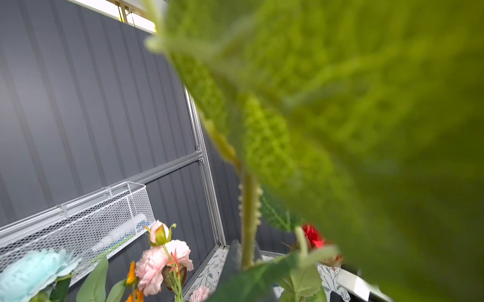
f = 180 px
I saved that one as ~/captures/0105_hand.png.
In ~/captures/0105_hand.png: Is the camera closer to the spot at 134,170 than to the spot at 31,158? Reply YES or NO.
NO.
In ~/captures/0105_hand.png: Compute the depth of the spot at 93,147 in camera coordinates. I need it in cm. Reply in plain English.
Somewhere near 48.5 centimeters.
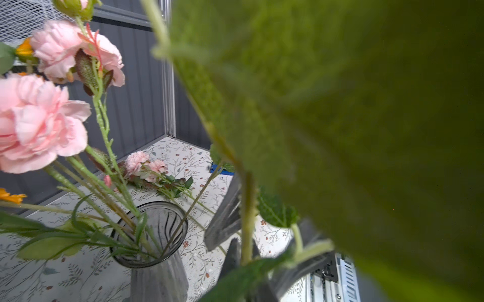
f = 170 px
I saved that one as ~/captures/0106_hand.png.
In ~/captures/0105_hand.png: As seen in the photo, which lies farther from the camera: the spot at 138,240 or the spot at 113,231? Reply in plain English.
The spot at 138,240 sits farther back.
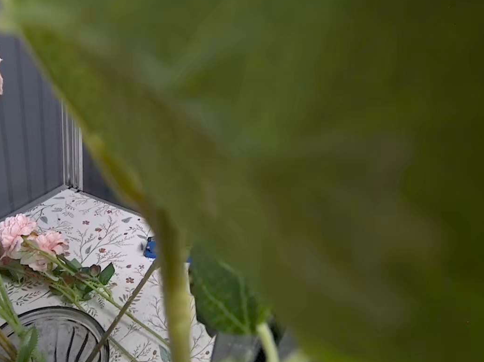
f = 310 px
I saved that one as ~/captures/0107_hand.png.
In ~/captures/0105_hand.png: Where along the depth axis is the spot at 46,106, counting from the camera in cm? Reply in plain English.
Somewhere near 40.6 centimeters.
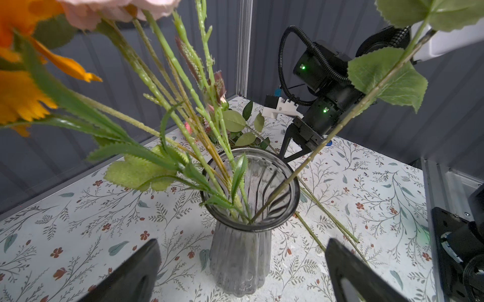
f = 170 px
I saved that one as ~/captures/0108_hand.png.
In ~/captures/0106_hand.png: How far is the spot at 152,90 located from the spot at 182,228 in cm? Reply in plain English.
66.5 centimeters
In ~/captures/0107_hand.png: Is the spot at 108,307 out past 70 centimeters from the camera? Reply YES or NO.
NO.
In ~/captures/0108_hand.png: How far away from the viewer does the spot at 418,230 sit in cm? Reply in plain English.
That's 36.8 centimeters.
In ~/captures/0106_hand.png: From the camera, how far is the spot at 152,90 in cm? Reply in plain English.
Its depth is about 73.6 centimeters.
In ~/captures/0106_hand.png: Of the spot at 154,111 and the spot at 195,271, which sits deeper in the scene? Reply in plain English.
Farther: the spot at 154,111
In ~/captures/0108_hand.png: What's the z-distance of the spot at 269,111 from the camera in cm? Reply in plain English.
Its depth is about 37.6 centimeters.
